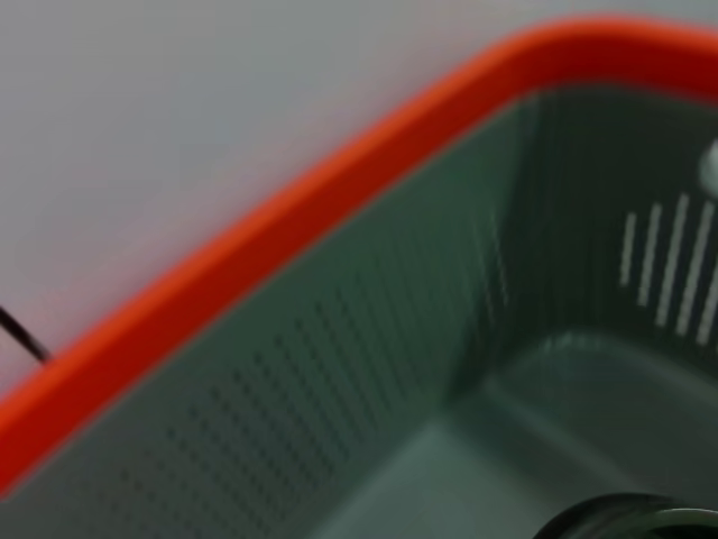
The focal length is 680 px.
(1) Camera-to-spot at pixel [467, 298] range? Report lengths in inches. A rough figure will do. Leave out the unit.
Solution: 13
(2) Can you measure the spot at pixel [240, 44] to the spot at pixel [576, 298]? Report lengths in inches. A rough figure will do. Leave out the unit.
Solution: 9
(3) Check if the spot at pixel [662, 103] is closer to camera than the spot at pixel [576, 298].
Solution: yes
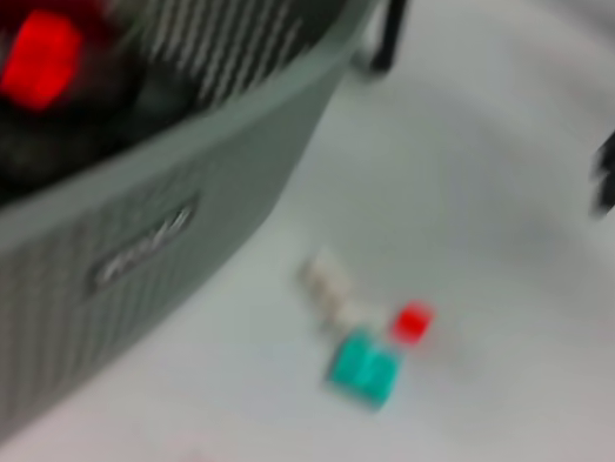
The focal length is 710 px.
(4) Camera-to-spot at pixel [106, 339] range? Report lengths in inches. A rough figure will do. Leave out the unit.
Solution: 11
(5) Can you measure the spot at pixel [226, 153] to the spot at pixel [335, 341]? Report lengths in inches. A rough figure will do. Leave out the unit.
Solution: 6
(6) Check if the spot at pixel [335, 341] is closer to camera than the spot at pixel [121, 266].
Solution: no
